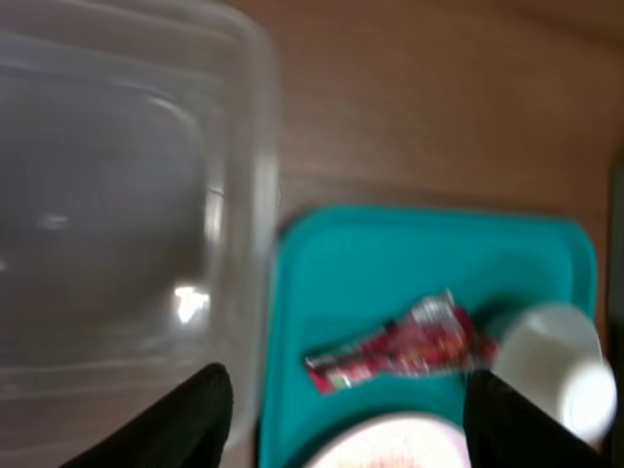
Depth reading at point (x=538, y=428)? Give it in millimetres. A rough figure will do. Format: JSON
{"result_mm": 62}
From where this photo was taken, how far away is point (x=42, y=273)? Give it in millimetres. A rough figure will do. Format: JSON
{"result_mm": 249}
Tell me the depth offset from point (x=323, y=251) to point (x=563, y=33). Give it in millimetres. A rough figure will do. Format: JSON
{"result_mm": 61}
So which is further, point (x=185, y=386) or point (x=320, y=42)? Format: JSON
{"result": "point (x=320, y=42)"}
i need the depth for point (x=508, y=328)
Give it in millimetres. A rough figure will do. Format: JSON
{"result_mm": 323}
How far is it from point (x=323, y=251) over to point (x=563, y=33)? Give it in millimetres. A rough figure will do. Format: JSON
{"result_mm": 298}
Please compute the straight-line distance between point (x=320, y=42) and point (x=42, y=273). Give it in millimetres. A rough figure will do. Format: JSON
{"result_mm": 227}
